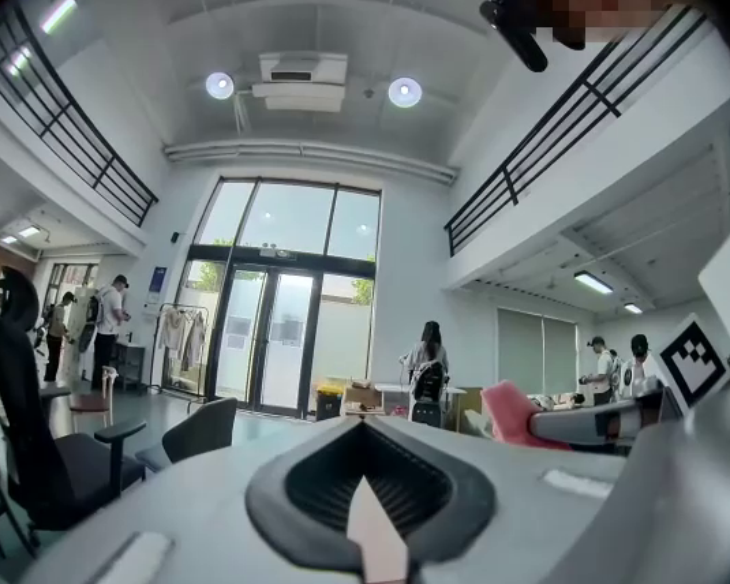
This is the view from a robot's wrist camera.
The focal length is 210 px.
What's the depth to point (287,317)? 308 cm
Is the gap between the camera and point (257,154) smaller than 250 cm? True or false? false
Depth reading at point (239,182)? 370 cm
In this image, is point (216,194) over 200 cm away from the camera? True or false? true
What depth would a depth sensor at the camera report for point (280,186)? 379 cm
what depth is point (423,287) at 331 cm
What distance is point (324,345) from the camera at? 304 cm
